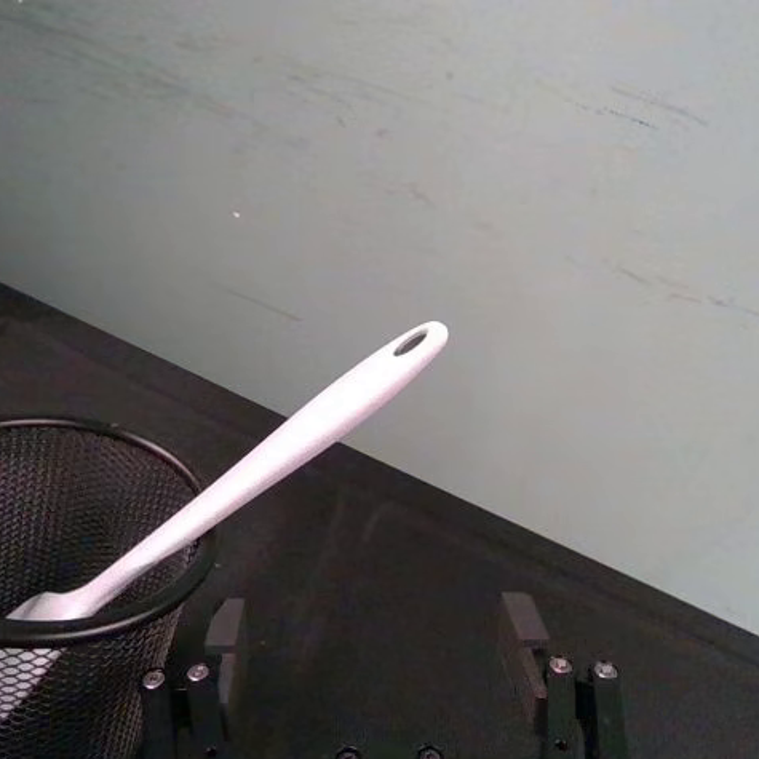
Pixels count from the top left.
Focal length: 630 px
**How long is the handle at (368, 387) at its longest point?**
I make the handle at (368, 387) about 5.1in.

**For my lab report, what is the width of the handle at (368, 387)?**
0.4in, roughly.

